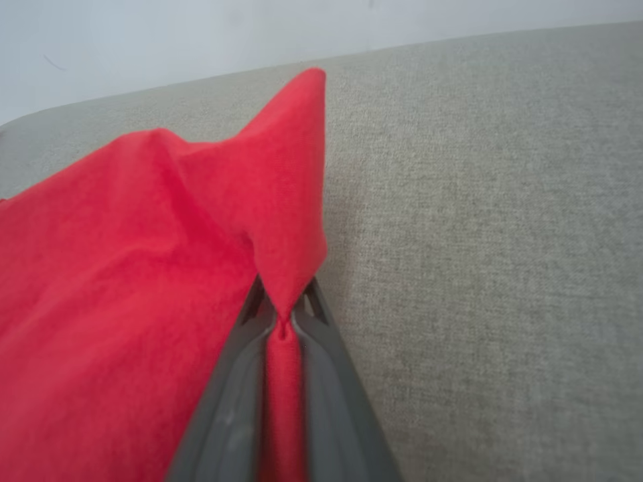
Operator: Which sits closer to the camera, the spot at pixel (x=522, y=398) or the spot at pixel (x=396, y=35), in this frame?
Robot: the spot at pixel (x=522, y=398)
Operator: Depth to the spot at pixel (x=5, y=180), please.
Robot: 257 mm
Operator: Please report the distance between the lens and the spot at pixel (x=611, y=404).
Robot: 93 mm
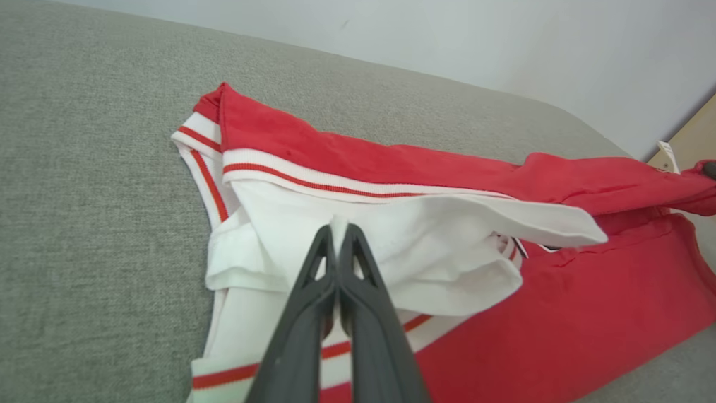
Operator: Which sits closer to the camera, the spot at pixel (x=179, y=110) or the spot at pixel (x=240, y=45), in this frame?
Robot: the spot at pixel (x=179, y=110)
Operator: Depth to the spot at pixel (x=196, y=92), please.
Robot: 209 mm
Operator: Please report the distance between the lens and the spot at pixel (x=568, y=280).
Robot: 208 mm
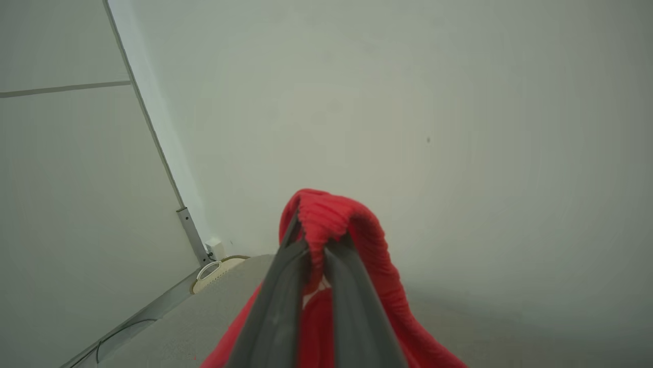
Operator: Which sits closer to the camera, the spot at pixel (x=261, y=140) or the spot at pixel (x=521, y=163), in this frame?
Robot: the spot at pixel (x=521, y=163)
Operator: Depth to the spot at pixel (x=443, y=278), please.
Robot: 460 mm
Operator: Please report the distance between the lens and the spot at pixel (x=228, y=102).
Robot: 618 mm
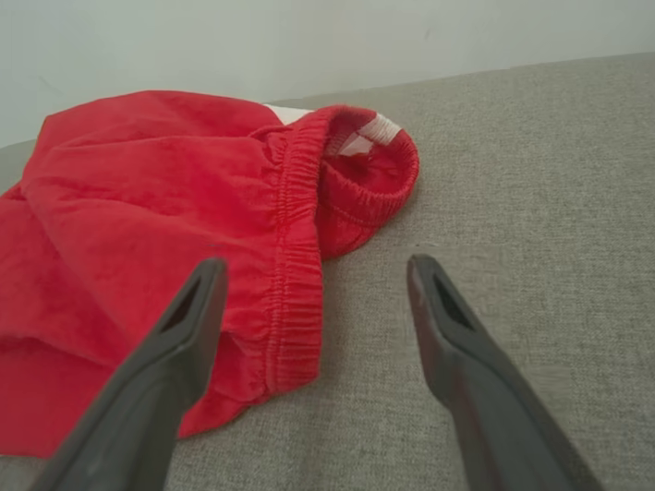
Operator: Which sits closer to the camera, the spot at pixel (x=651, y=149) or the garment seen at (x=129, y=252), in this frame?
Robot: the garment seen at (x=129, y=252)
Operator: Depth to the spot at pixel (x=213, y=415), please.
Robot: 160 mm
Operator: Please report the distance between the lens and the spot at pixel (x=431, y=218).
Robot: 211 mm
